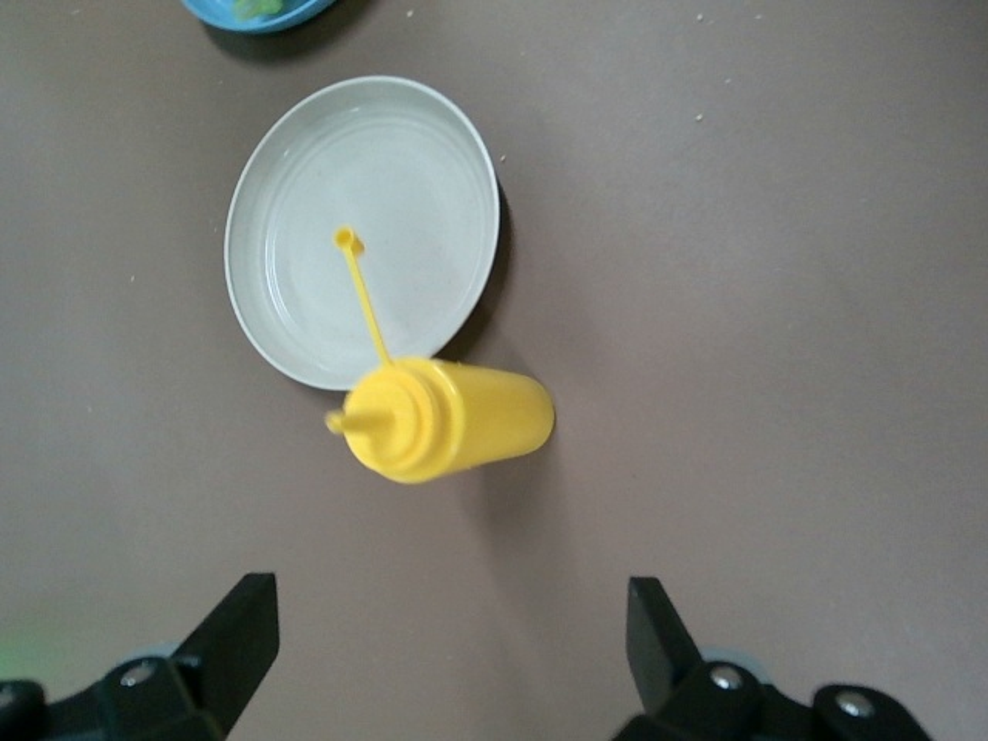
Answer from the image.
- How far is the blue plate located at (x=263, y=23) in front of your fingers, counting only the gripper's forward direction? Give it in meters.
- 0.274 m.
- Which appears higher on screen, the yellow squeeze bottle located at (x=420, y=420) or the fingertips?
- The yellow squeeze bottle located at (x=420, y=420).
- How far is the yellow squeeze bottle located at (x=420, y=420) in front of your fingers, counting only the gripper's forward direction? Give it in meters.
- 0.051 m.
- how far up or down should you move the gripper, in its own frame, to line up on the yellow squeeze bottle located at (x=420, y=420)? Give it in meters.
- Up by 0.037 m.
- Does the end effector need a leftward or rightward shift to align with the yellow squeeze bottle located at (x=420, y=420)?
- Left.
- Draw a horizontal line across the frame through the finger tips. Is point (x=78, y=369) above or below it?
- Above.
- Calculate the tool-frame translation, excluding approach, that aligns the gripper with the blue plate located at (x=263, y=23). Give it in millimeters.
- Left by 147 mm, then up by 268 mm.
